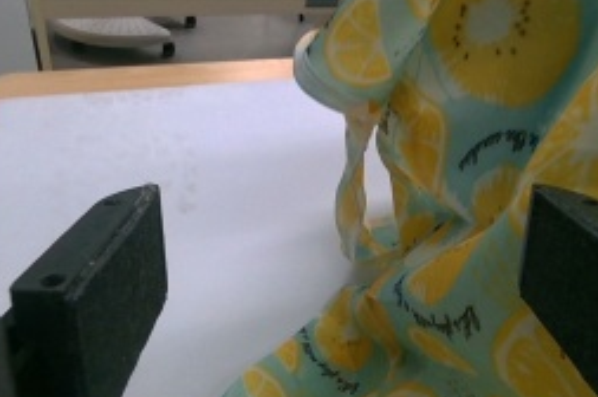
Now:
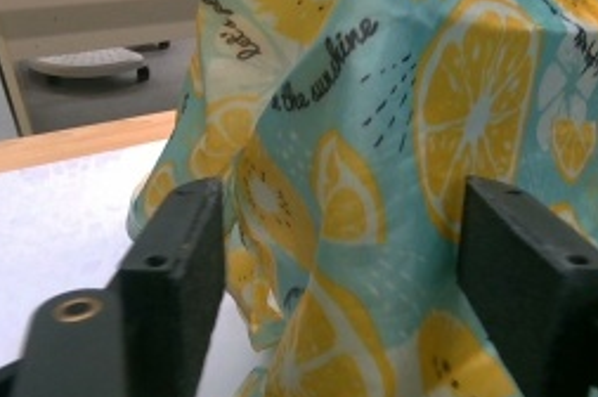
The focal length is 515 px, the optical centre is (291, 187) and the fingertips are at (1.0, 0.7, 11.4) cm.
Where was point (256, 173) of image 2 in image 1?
out of view
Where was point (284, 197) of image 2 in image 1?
[530, 9]
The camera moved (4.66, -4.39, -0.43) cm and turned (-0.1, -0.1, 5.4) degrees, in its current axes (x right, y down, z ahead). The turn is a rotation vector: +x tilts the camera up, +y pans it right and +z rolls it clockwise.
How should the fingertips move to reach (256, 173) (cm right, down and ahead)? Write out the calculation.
In image 1: out of view, so can't triangulate
Depth by eye ≈ 11.9 cm
Right of the camera = (x - centre x) × depth / focal length = (256 - 291) × 11.9 / 515 = -0.8 cm
Down from the camera = (y - centre y) × depth / focal length = (173 - 187) × 11.9 / 515 = -0.3 cm
Offset = (right, down, depth) - fingertips = (-0.8, -0.3, 11.9) - (1.0, 0.7, 11.4) = (-1.8, -1.0, 0.5) cm
Would the fingertips close on that exact spot? maybe
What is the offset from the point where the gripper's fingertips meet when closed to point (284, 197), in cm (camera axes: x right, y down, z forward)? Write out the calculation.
In image 1: (530, 9)
Lens distortion: small
With the camera's turn undone = (530, 9) rotated by (0.1, 0.1, -5.4) degrees = (513, -14)
Disparity in x = 513 - 284 = 229 px
Pixels from centre = 513 - 291 = 222 px
Depth = (focal length × move right - pixels from centre × move ahead) / disparity = (515 × 4.66 - 222 × (-0.43)) / 229 = (2399.9 - (-95.46)) / 229 = 2495.36 / 229 = 10.9 cm
Right of the camera = (x - centre x) × depth / focal length = (284 - 291) × 10.9 / 515 = -0.1 cm
Down from the camera = (y - centre y) × depth / focal length = (197 - 187) × 10.9 / 515 = 0.2 cm
Offset = (right, down, depth) - fingertips = (-0.1, 0.2, 10.9) - (1.0, 0.7, 11.4) = (-1.1, -0.5, -0.5) cm
Would the fingertips close on that exact spot? yes
